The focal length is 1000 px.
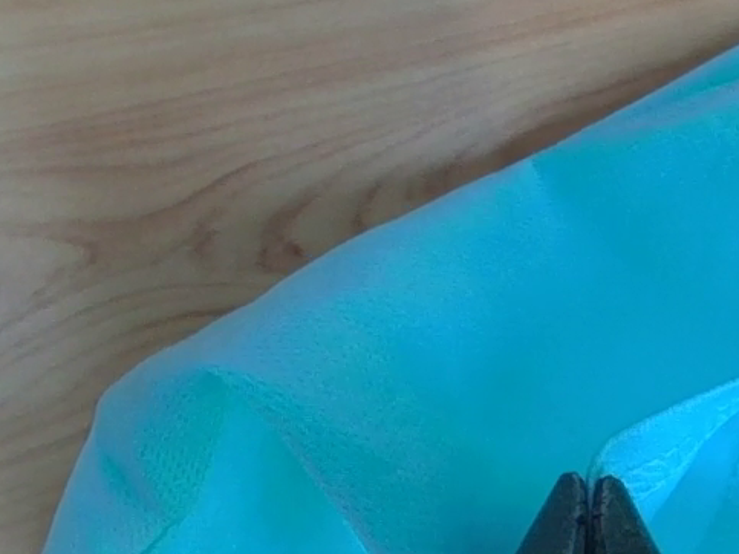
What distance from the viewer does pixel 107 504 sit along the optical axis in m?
0.208

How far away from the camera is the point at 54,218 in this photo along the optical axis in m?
0.206

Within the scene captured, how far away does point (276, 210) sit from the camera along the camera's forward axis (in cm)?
21.5

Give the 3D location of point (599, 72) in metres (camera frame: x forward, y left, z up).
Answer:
(0.225, -0.052, 0.046)

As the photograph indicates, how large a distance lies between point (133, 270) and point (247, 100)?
4.0 centimetres

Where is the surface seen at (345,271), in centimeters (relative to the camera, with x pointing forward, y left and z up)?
(20.3, 0.4, 0.1)

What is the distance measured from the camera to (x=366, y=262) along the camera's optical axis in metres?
0.204

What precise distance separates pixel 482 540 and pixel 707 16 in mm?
136

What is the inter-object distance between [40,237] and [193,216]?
28 mm

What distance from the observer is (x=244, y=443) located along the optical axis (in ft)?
0.674

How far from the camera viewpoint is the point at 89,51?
0.203m

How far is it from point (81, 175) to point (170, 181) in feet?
0.051

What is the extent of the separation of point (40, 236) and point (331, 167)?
0.056 m

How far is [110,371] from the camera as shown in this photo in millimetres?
213

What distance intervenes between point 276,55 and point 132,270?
51 millimetres

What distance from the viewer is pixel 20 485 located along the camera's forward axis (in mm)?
212

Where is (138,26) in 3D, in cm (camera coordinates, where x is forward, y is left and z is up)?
(20.4, 4.1, 4.6)

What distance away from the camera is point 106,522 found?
0.208 metres
